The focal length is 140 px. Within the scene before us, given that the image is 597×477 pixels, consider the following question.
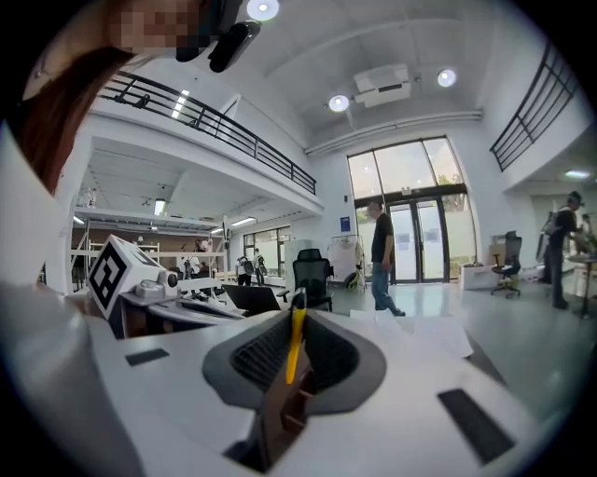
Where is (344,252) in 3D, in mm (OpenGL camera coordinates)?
(1223, -360, -3712)

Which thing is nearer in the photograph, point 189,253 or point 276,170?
point 189,253

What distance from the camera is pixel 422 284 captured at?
290.6 centimetres

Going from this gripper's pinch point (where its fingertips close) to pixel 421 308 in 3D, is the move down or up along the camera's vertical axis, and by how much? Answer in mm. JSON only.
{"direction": "down", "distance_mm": 1099}

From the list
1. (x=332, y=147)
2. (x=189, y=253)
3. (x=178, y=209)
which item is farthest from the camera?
(x=332, y=147)

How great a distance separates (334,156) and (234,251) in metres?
5.589

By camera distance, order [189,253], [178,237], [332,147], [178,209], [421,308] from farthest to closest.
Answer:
[178,237]
[332,147]
[178,209]
[421,308]
[189,253]

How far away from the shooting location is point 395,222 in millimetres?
3453

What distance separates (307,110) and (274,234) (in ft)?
14.524

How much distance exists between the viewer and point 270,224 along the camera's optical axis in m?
5.301

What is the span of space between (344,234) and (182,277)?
179.49 inches

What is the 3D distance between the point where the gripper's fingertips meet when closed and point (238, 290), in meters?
0.629

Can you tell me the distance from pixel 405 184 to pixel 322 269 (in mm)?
3613

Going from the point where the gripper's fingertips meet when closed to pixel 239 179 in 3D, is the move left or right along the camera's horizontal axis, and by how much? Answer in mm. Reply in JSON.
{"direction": "left", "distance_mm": 926}

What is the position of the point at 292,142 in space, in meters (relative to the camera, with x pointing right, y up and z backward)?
(-0.216, 2.923, -3.755)

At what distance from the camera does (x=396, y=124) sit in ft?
9.219

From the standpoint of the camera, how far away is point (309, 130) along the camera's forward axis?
4217 mm

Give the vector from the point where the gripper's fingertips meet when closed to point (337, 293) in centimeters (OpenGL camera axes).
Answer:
(94.5, -130.3, -321.8)

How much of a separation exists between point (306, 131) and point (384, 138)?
2.527 m

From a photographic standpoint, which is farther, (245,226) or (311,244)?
(245,226)

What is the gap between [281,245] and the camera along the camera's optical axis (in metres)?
5.255

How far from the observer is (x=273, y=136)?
3157 millimetres

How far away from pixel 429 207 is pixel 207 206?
19.465ft

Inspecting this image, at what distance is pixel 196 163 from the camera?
1457 millimetres

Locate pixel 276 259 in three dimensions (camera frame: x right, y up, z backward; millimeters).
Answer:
(-889, -801, -5358)

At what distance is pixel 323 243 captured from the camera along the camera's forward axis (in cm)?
414.1

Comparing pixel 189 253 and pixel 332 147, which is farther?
pixel 332 147
